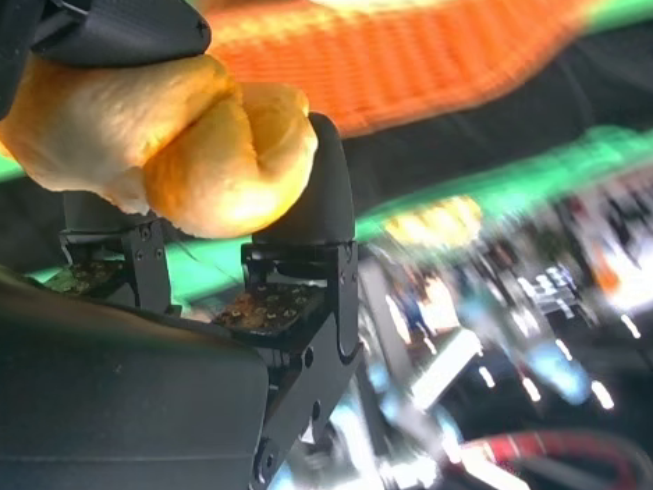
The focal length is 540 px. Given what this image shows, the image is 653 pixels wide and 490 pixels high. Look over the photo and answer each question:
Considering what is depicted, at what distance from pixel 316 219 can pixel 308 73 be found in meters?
0.324

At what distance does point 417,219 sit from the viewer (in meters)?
1.033

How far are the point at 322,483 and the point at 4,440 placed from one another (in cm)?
176.2

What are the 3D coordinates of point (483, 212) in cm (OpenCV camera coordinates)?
(30.9, -6.6, 109.5)

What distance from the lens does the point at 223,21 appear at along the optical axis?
11.76 inches

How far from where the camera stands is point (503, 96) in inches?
38.79

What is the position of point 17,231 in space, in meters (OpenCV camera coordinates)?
(-0.478, -0.020, 0.800)

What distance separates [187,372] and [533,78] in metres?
1.059

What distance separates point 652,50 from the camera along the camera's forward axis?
104.0cm

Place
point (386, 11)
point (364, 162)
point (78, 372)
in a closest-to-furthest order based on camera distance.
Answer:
point (78, 372), point (386, 11), point (364, 162)

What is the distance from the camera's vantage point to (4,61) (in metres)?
0.061

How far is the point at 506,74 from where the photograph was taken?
471mm

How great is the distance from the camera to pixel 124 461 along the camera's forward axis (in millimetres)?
61

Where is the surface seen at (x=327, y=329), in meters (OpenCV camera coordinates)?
(0.000, 0.018, 0.116)

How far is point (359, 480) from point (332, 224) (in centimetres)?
171.7

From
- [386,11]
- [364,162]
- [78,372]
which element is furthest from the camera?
[364,162]

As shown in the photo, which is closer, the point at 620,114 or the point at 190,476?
the point at 190,476

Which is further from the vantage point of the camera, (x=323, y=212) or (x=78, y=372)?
(x=323, y=212)

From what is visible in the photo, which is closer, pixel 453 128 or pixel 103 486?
pixel 103 486

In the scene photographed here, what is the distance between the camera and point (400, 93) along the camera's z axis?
1.483 ft

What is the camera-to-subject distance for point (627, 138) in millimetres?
1022

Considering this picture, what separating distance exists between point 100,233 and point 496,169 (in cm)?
92.5

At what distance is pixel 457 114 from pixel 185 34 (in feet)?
3.090
